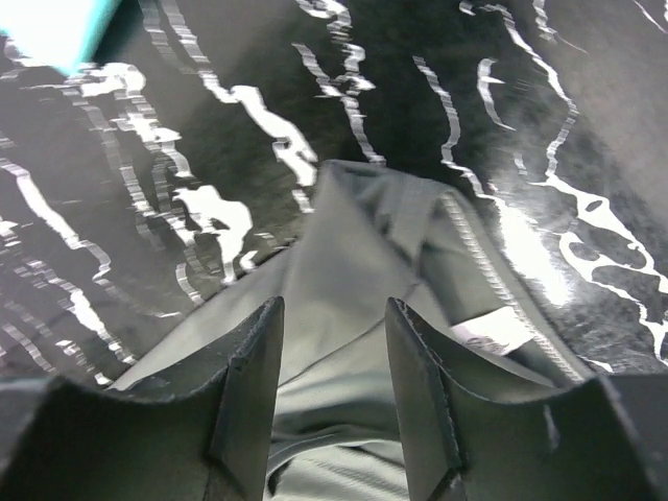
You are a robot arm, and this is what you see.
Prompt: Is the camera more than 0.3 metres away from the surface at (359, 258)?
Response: no

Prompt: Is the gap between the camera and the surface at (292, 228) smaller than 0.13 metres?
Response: no

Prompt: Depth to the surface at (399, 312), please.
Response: The camera is separated from the surface at (399, 312) by 0.127 metres.

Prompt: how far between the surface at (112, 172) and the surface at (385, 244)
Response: The surface at (112, 172) and the surface at (385, 244) sit about 0.147 metres from each other.

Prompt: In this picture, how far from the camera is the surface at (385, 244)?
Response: The range from the camera to the surface at (385, 244) is 0.175 metres.

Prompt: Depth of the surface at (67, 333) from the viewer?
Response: The estimated depth of the surface at (67, 333) from the camera is 0.267 metres.

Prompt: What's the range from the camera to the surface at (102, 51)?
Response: From the lens, the surface at (102, 51) is about 0.187 metres away.

